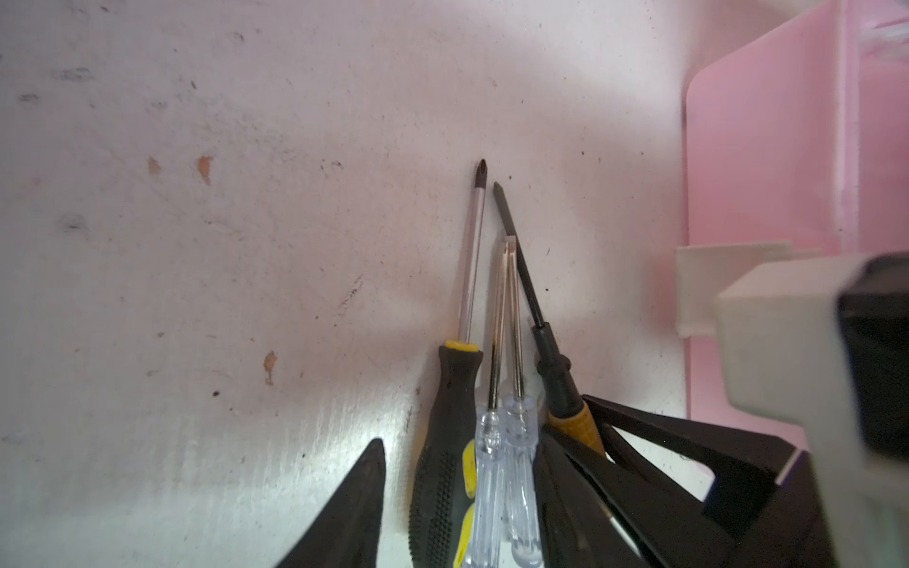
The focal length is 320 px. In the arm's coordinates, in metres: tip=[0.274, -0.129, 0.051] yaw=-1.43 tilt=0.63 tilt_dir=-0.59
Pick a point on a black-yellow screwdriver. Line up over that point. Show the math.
Black-yellow screwdriver: at (443, 443)
Going straight down, the gripper lands at: (409, 407)
Gap right in the image ~ 0.008 m
Gap up in the image ~ -0.008 m
Image right, in the arm's axes = (cos(yaw), sin(yaw)) = (cos(-1.43), sin(-1.43)) = (0.140, -0.990)
Image up, in the arm's axes = (-sin(yaw), cos(yaw)) = (0.990, 0.140)
Move = gap right * image right + gap up * image up = 0.008 * (0.140, -0.990) + (-0.008) * (0.990, 0.140) = (-0.007, -0.009) m
Goal = tip + move = (0.274, -0.129) + (-0.007, -0.009) = (0.267, -0.138) m
Distance to move = sqrt((-0.007)**2 + (-0.009)**2) = 0.011 m
Lined up before moving (within 0.02 m)? 0.011 < 0.02, so yes
